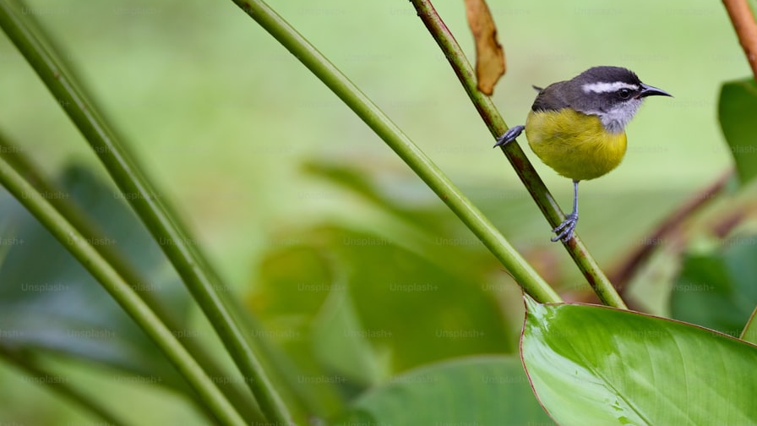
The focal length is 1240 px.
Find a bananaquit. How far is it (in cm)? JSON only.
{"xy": [583, 126], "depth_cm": 54.3}
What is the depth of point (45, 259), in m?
0.596
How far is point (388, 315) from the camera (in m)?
0.672
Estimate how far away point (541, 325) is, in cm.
36.4
